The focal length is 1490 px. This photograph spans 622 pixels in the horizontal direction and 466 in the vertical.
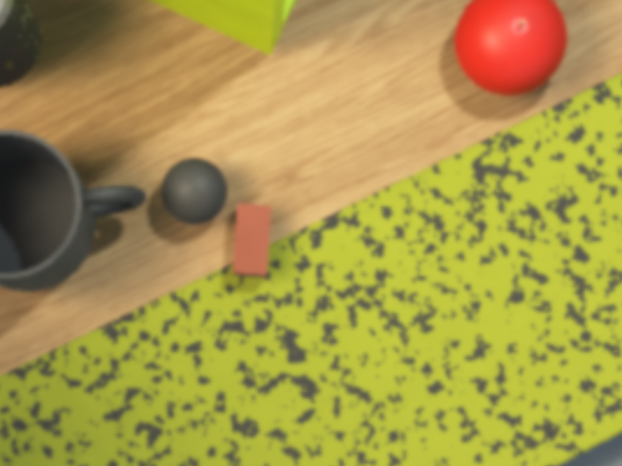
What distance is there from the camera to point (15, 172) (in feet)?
3.18

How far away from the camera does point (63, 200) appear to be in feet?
3.17

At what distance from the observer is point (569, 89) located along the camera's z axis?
995 mm

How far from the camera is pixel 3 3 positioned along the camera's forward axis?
86.2cm

